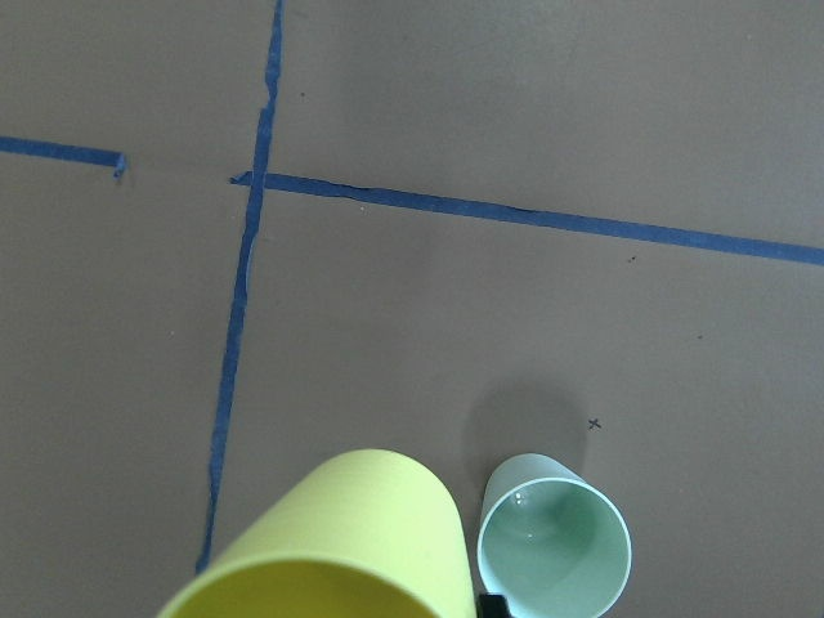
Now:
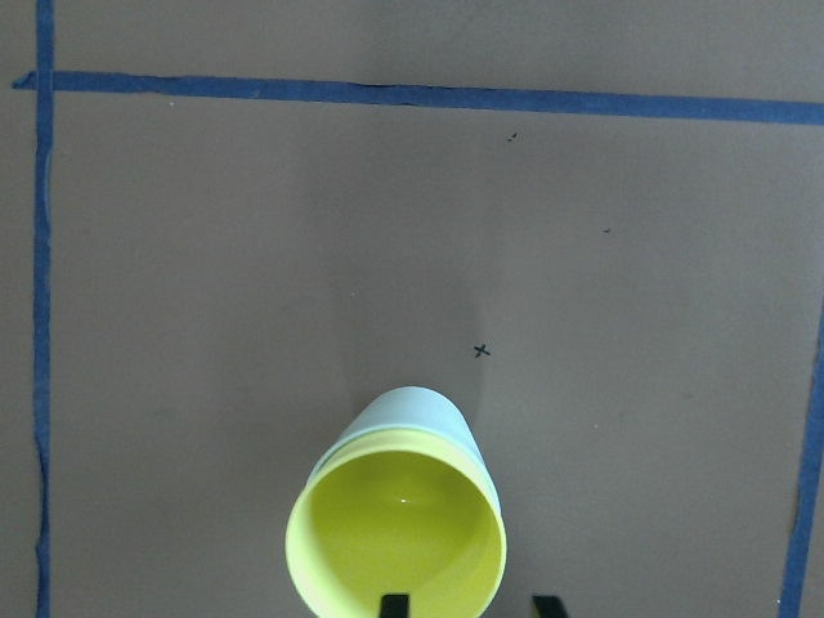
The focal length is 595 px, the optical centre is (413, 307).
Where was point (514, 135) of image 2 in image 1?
[632, 258]
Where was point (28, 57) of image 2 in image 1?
[247, 160]
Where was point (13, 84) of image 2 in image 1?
[231, 179]
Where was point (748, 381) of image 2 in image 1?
[802, 464]
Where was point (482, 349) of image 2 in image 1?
[595, 423]
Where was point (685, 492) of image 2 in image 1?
[748, 550]
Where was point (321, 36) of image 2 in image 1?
[487, 168]
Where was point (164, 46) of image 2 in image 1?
[360, 163]
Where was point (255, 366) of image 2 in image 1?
[407, 423]
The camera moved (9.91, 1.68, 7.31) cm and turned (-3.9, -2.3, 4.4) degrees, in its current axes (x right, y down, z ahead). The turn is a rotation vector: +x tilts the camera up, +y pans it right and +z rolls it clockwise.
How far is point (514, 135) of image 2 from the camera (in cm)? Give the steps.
In image 1: (632, 258)
Lens distortion: small
Without the rotation = (632, 258) rotated by (3.9, 2.3, -4.4) degrees = (656, 198)
Shift in x = 656 - 514 = 142 px
Pixels from centre = 656 - 413 = 243 px
Depth = (focal length · move right - pixels from centre · move ahead) / shift = (595 · 9.91 - 243 · 7.31) / 142 = (5896.45 - 1776.33) / 142 = 4120.12 / 142 = 29.0 cm
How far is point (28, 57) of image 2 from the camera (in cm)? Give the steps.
In image 1: (247, 160)
Lens distortion: small
Without the rotation = (247, 160) rotated by (3.9, 2.3, -4.4) degrees = (257, 131)
Shift in x = 257 - 28 = 229 px
Pixels from centre = 257 - 413 = -156 px
Depth = (focal length · move right - pixels from centre · move ahead) / shift = (595 · 9.91 - (-156) · 7.31) / 229 = (5896.45 - (-1140.36)) / 229 = 7036.81 / 229 = 30.7 cm
